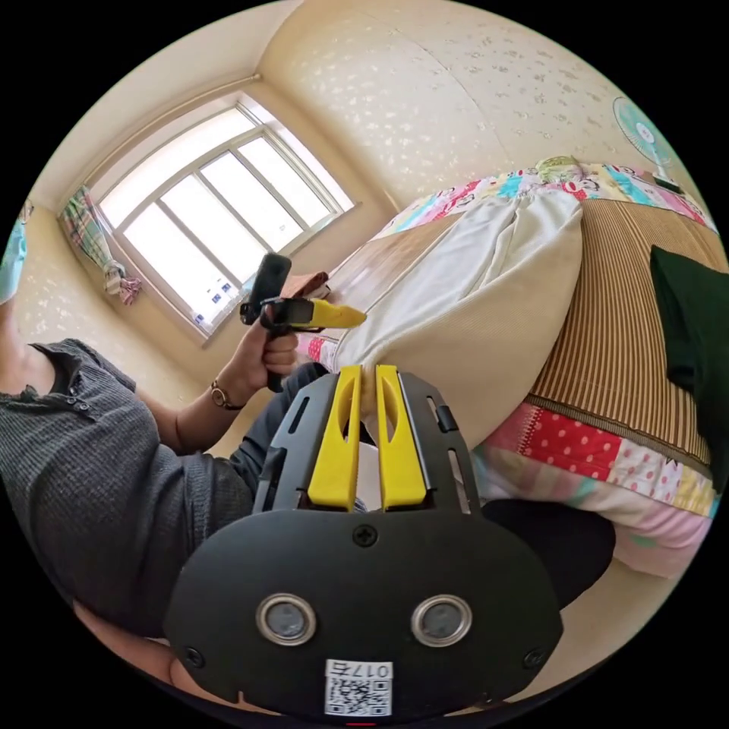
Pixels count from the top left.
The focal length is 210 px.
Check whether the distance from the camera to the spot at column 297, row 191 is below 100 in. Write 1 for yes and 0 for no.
1
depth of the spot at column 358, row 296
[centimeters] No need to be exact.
71 cm
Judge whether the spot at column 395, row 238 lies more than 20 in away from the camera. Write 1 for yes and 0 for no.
1
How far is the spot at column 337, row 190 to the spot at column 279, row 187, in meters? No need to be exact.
0.54 m
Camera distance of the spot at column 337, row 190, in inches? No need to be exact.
60 in
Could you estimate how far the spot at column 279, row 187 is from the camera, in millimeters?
1412 mm
